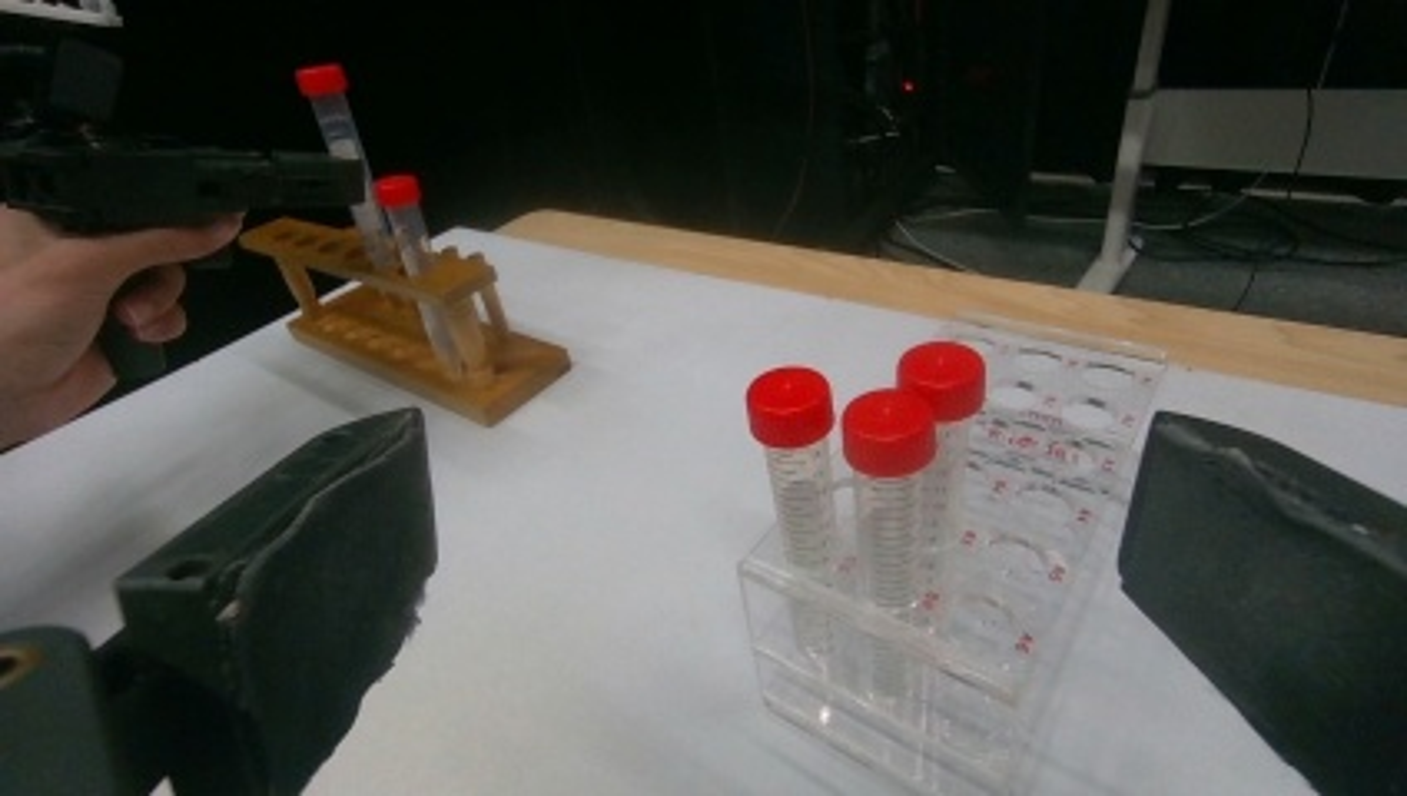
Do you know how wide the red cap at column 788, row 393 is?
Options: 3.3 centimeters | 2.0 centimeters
2.0 centimeters
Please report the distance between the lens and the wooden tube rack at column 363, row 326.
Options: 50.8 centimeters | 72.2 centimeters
50.8 centimeters
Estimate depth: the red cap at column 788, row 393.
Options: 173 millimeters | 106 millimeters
173 millimeters
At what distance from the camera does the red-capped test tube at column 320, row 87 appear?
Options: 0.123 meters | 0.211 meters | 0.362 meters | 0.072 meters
0.362 meters
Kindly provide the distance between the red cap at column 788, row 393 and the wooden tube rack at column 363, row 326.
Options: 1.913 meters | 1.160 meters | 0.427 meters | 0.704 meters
0.427 meters
